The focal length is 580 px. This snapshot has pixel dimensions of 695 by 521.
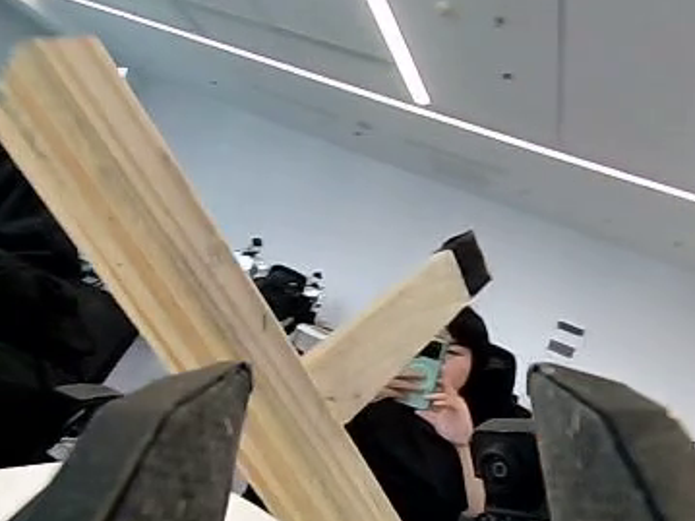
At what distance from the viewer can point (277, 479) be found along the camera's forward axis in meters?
0.177

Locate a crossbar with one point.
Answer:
(386,339)

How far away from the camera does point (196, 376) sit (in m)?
0.083

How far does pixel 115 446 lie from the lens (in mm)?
65

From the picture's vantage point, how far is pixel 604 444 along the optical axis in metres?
0.065

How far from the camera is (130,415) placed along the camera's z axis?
71mm

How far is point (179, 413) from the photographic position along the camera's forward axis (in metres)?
0.071

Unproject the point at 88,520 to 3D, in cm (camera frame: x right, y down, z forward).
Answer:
(-2.5, 2.5, 5.6)

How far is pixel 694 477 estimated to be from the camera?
0.058 m

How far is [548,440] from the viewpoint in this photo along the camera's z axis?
0.281 ft
